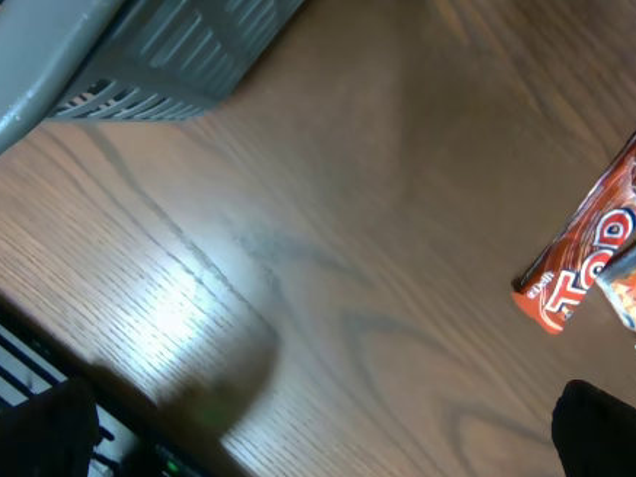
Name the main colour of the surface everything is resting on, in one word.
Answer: Brown
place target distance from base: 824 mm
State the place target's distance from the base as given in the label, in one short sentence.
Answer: The place target is 824 mm from the base.
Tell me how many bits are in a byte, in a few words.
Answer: Eight bits
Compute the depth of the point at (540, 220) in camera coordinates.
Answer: 0.361 meters
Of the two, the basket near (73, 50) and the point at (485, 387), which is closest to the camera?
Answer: The basket near (73, 50)
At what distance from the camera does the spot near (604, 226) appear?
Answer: 0.339 meters
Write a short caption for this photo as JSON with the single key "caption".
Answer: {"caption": "A slotted container and two snack wrappers on a wood-grain surface"}
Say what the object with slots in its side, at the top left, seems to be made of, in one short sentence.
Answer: It seems to be made of plastic.
